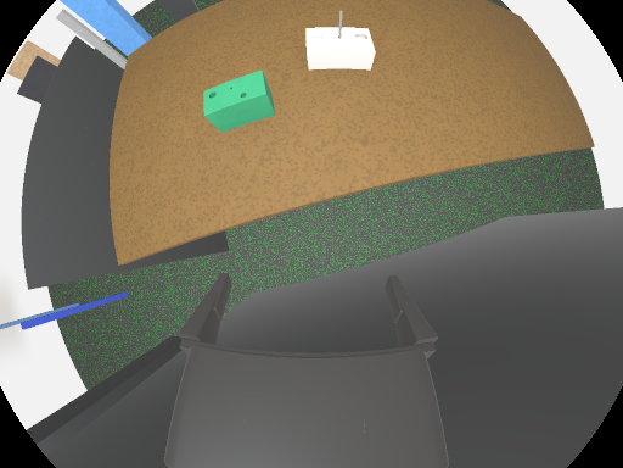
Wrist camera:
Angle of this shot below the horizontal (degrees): 87
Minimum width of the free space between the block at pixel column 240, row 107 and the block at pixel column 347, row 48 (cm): 9.2
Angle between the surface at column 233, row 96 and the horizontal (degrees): 1
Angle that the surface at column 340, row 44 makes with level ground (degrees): 2
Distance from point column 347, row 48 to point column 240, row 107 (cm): 22.9
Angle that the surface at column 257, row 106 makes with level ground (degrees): 90
